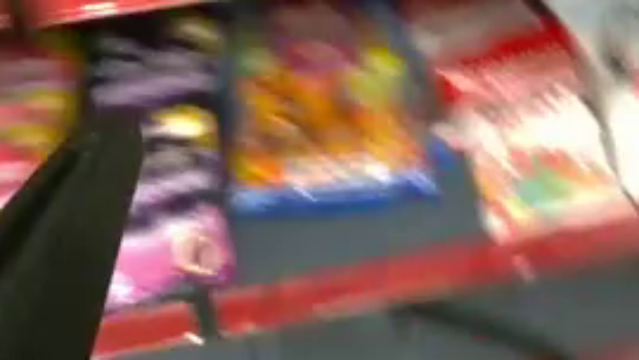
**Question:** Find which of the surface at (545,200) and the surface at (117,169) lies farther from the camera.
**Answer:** The surface at (545,200).

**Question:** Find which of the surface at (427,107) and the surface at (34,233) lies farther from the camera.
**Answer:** The surface at (427,107).

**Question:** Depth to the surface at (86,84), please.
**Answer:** Approximately 672 mm.

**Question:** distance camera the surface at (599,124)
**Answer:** Approximately 640 mm.

